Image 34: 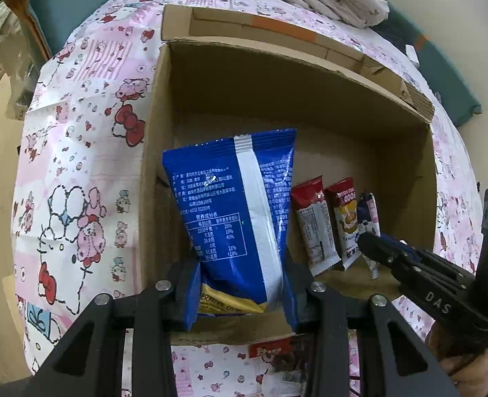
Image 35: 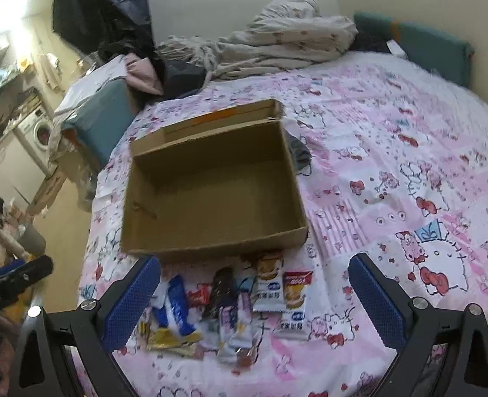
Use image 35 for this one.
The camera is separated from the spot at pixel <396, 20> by 716 millimeters.
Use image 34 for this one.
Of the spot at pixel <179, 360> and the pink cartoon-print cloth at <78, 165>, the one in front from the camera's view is the spot at pixel <179, 360>.
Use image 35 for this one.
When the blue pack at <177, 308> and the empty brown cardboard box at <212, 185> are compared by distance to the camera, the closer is the blue pack.
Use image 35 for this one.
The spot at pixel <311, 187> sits 422 millimeters from the camera.
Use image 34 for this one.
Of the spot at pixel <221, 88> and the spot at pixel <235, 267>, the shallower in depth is the spot at pixel <235, 267>.
